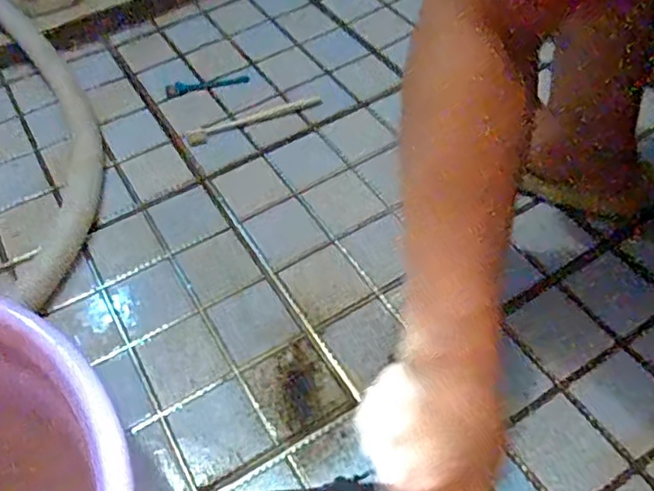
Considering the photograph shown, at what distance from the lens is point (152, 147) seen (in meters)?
0.63

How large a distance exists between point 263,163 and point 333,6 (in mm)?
313

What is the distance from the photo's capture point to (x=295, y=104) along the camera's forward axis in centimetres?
68.0

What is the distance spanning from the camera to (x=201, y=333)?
0.51 m

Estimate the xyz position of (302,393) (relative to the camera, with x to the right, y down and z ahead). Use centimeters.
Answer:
(-2.2, 12.6, 48.5)

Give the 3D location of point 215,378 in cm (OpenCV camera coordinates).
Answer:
(-9.8, 11.5, 48.6)

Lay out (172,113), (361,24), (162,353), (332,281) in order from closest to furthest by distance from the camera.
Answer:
(162,353), (332,281), (172,113), (361,24)

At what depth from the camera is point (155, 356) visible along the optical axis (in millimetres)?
496

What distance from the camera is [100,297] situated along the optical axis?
0.52 metres

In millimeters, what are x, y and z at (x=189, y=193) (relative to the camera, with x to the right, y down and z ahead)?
(-151, -57, 596)

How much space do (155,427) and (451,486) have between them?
25.0cm

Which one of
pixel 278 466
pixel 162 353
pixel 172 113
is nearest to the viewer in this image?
pixel 278 466

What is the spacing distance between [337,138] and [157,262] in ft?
0.84

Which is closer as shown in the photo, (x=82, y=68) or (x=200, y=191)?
(x=200, y=191)

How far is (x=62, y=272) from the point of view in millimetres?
531

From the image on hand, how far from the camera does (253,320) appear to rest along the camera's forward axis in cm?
52.1

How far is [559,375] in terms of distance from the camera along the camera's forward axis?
1.663 ft

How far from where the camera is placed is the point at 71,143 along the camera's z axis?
61.9cm

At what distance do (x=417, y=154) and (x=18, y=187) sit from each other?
0.45 meters

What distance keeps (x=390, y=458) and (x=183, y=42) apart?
0.62 meters

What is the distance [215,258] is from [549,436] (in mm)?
328

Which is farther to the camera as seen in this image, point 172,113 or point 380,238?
point 172,113
